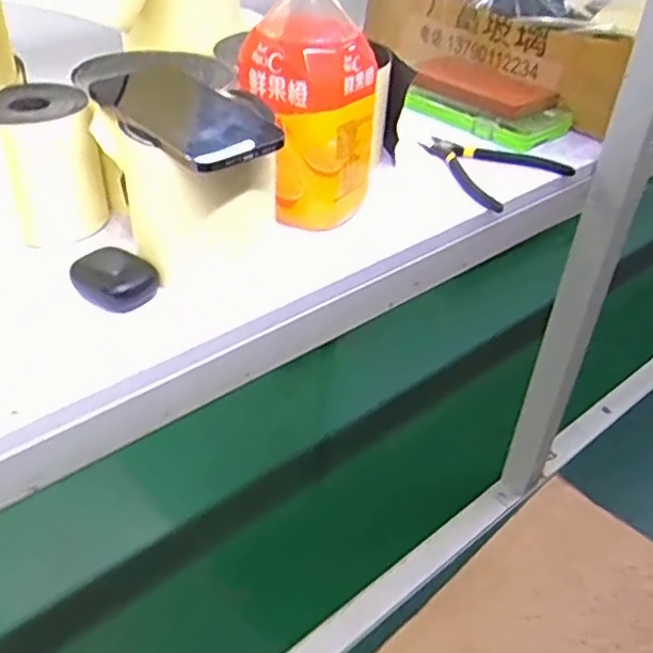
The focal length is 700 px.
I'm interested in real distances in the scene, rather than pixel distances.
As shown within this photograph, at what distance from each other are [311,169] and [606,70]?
0.37 meters

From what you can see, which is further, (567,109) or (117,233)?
(567,109)

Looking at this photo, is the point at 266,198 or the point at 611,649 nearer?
the point at 266,198

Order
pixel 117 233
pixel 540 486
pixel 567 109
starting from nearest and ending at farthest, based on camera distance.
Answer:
pixel 117 233
pixel 567 109
pixel 540 486

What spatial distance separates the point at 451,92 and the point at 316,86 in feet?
0.97

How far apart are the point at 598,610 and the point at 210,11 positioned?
80.6 cm

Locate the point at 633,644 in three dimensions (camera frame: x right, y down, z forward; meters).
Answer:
(0.356, 0.370, 0.809)

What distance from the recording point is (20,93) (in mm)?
534

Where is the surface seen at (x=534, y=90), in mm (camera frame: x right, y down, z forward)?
(232, -264, 779)

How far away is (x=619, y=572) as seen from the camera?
880 millimetres

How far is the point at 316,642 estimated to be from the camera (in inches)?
31.69

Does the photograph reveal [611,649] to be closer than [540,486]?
Yes

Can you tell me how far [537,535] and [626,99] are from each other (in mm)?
546

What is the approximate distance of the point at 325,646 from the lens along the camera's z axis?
0.80 metres

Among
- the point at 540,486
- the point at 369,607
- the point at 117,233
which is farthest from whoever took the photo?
the point at 540,486

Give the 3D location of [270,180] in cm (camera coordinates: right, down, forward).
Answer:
(-4.0, -10.3, 49.5)

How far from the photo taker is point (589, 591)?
858mm

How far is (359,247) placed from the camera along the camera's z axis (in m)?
0.75

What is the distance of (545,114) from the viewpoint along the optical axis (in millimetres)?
744

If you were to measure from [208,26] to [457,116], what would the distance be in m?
0.28

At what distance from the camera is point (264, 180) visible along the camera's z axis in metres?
0.48

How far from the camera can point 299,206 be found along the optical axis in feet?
1.86

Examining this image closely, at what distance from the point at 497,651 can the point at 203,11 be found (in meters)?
0.76
